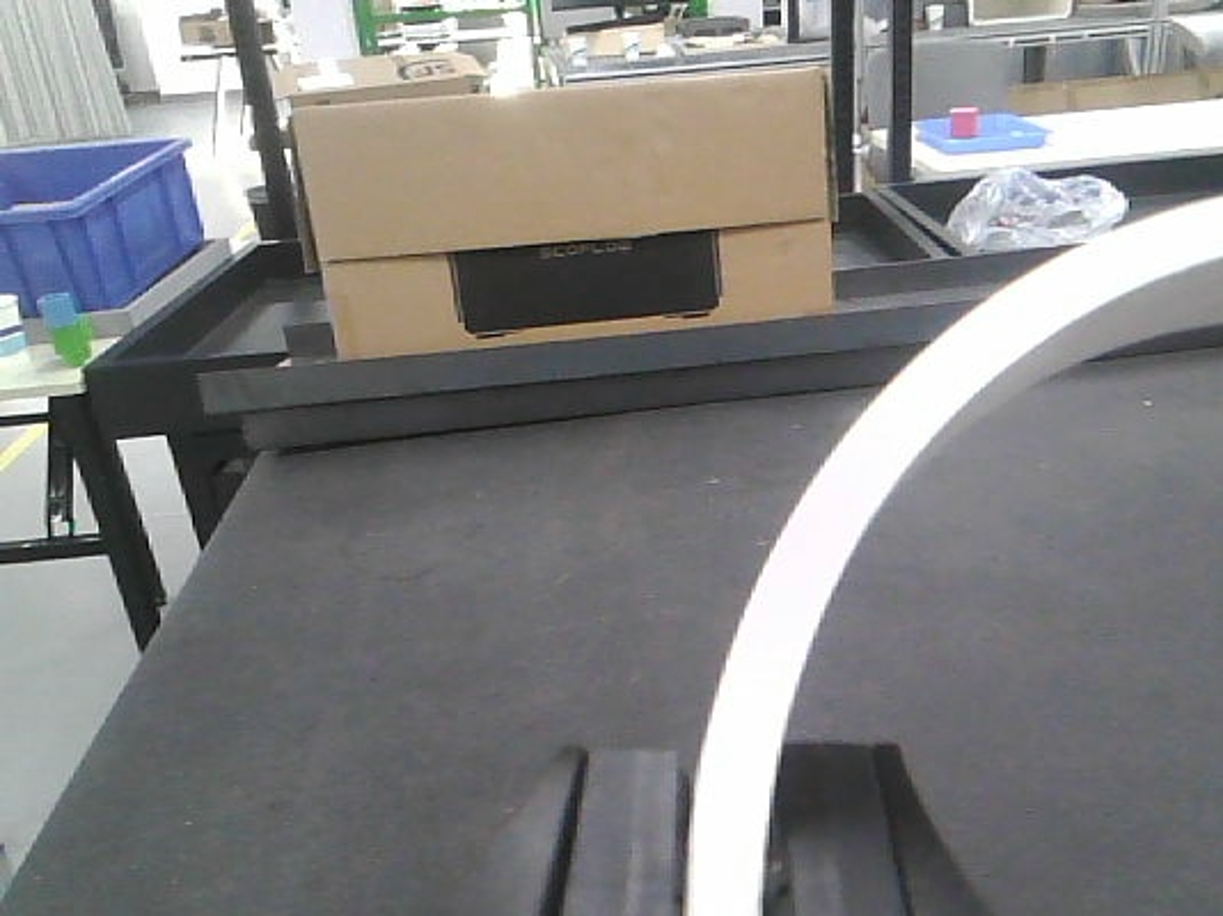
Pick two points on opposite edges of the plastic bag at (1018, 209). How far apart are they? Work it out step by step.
Actual size: about 25.9 cm
Edge pixels: (956, 209), (1125, 209)
Apparent size = 1125 - 956 = 169 px
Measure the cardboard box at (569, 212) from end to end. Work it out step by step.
Actual size: about 45.1 cm
Edge pixels: (316, 234), (829, 190)
Apparent size = sqrt((829 - 316)^2 + (234 - 190)^2) = 515 px
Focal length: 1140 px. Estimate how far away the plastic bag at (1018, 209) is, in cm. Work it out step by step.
Depth = focal length * actual size / apparent size = 1140 * 25.9 / 169 = 174.7 cm
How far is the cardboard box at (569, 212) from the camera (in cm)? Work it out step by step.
Depth = focal length * actual size / apparent size = 1140 * 45.1 / 515 = 99.8 cm
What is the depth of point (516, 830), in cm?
9.7
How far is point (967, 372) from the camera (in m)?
0.130
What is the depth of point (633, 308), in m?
1.053
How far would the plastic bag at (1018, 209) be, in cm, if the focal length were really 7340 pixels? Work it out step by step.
Depth = focal length * actual size / apparent size = 7340 * 25.9 / 169 = 1124.9 cm
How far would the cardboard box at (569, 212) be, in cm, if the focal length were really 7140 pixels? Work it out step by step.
Depth = focal length * actual size / apparent size = 7140 * 45.1 / 515 = 625.3 cm
